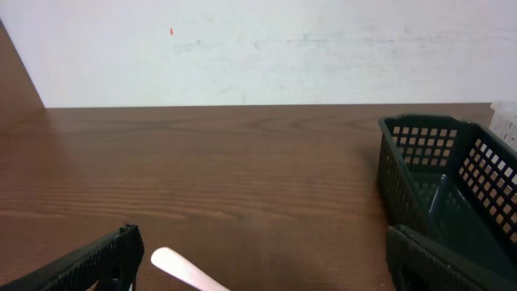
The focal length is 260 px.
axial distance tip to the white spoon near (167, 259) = 12.0 cm
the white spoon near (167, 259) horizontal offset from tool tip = Left 9.6 cm
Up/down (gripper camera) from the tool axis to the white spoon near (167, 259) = Down
